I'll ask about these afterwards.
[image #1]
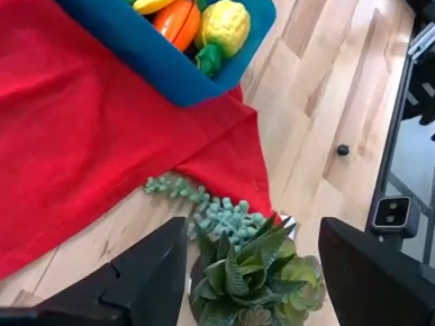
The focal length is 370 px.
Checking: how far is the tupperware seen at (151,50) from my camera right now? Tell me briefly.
I'd estimate 29.0 cm.
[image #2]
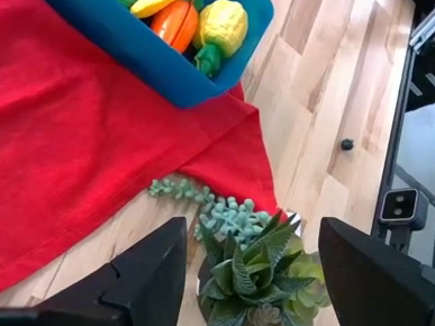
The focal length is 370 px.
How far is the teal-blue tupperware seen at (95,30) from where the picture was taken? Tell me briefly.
It's 29.5 cm away.
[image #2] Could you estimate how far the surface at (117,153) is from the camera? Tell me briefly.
Maybe 30.4 cm.
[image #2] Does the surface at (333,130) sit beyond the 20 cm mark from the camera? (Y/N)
Y.
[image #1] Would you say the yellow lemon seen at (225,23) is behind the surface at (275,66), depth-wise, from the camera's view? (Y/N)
N.
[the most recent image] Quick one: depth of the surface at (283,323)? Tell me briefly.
Somewhere near 22.8 cm.
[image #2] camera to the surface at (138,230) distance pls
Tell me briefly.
Depth: 30.2 cm.
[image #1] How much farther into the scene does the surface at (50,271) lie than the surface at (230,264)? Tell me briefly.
4.0 cm behind.
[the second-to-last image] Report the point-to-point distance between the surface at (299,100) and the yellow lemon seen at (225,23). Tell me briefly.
They're about 15.2 cm apart.
